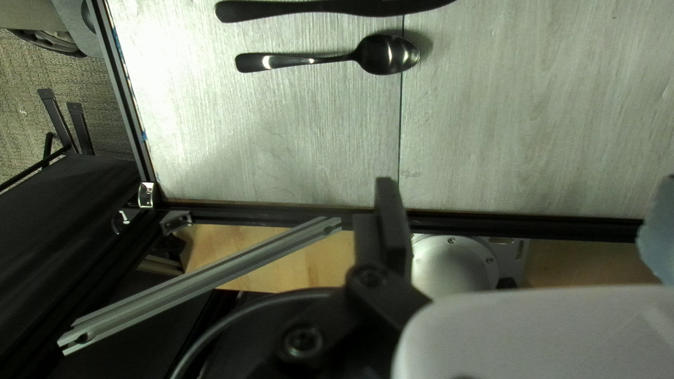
How far is the spot at pixel (385, 52) from where the picture was taken in centimetres? Answer in a sentence. I'd say 42.2 cm.
Does the spot at pixel (9, 279) lie beyond 300 cm of the camera? Answer yes or no. No
Depth check: is the spot at pixel (201, 143) in front of the spot at pixel (372, 246) from the camera's point of view? Answer yes or no. No
